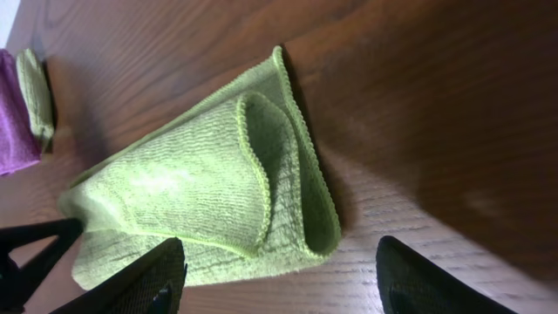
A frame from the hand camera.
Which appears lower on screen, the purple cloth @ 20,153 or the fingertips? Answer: The fingertips.
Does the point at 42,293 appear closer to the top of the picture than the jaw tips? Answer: No.
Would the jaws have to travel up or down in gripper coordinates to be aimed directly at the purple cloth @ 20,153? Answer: Down.
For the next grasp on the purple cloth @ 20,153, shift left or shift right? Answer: Left.
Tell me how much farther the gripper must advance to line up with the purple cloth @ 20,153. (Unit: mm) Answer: ~263 millimeters.
